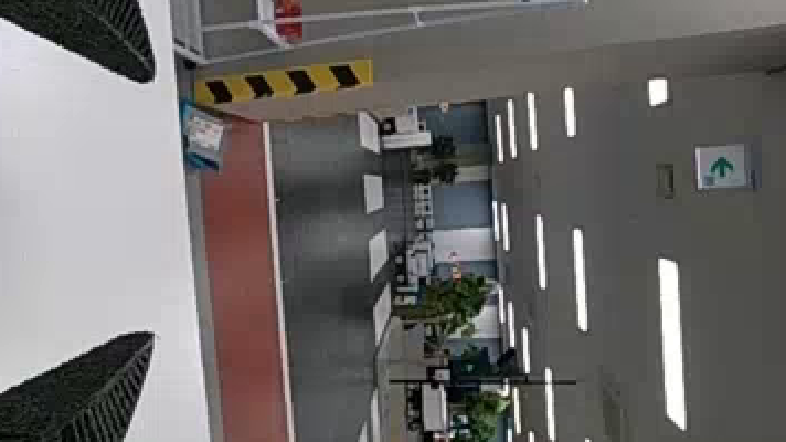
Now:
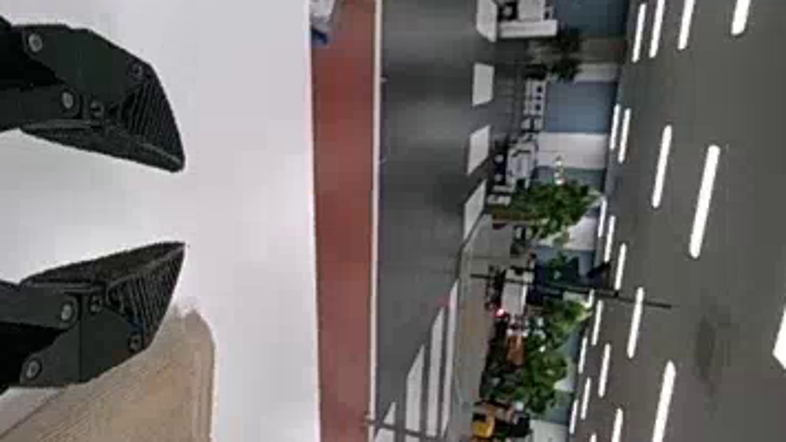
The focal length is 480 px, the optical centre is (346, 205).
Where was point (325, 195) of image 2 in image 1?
[227, 321]
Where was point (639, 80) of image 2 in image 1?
[507, 178]
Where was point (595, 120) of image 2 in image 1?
[478, 215]
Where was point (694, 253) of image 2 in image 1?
[583, 327]
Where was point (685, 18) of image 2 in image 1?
[531, 124]
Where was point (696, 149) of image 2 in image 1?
[564, 234]
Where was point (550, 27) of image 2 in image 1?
[426, 138]
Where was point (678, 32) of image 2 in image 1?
[529, 135]
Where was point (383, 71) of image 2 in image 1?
[276, 191]
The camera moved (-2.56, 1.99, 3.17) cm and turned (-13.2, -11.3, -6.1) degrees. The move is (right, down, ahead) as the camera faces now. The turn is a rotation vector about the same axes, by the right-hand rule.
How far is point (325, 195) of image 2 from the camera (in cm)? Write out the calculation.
Match in image 1: (227, 321)
Lens distortion: small
Corrected for the turn = (227, 321) rotated by (13.2, 11.3, 6.1) degrees = (321, 199)
Disparity in x = 321 - 325 = -4 px, too small to triangulate
Depth by eye ≈ 249.2 cm
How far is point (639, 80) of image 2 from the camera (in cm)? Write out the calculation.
Match in image 1: (507, 178)
Lens distortion: small
Corrected for the turn = (507, 178) rotated by (13.2, 11.3, 6.1) degrees = (639, 81)
Disparity in y = 81 - 80 = 1 px, too small to triangulate
Depth by eye ≈ 960.4 cm
